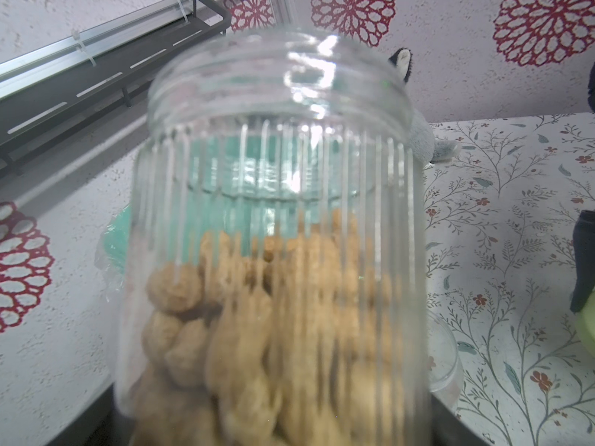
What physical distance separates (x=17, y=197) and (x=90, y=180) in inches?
3.50

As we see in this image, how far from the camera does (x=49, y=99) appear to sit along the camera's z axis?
0.939ft

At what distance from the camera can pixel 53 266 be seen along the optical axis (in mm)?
344

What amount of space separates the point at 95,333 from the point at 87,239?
0.16 metres

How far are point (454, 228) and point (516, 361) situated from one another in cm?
18.9

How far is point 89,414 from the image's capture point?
0.06 m

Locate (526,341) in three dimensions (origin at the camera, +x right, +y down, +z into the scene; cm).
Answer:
(25.4, 12.4, 31.0)

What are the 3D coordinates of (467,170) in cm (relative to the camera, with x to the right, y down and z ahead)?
(32.3, -9.6, 51.7)

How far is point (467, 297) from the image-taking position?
357 mm

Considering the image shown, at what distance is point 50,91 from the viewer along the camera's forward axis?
0.956ft

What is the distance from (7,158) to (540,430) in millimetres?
577

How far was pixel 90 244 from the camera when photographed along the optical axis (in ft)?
1.25

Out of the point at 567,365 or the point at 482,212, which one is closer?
the point at 567,365

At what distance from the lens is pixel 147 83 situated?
363 millimetres

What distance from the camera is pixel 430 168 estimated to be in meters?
0.55

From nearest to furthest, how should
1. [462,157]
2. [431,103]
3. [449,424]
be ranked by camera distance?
[449,424]
[462,157]
[431,103]

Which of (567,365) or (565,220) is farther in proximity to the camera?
(565,220)

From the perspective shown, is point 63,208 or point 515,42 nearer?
point 63,208

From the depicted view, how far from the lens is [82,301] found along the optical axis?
379mm

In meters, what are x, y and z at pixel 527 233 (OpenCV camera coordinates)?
(0.327, 0.014, 0.396)

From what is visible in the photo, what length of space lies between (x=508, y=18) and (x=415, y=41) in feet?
0.53

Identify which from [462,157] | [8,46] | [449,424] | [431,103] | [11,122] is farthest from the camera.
[431,103]

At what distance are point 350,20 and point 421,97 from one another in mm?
258
